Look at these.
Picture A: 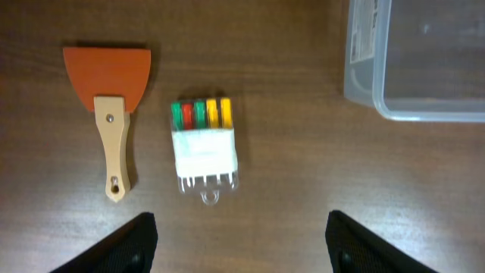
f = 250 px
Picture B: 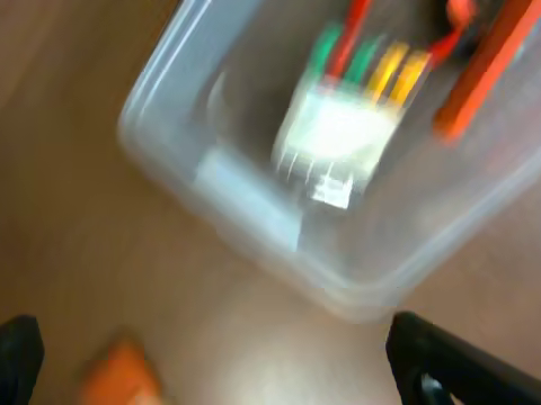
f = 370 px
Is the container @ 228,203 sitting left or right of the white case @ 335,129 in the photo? left
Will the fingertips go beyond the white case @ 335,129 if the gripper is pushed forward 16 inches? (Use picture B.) yes
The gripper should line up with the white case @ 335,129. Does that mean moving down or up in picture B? up
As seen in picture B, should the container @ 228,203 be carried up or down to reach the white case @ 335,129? up
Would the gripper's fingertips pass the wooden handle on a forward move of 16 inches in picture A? yes
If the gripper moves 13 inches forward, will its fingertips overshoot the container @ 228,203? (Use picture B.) yes
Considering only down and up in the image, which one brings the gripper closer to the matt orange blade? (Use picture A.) up
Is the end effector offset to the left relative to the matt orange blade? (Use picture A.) no
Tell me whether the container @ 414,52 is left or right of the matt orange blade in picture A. right
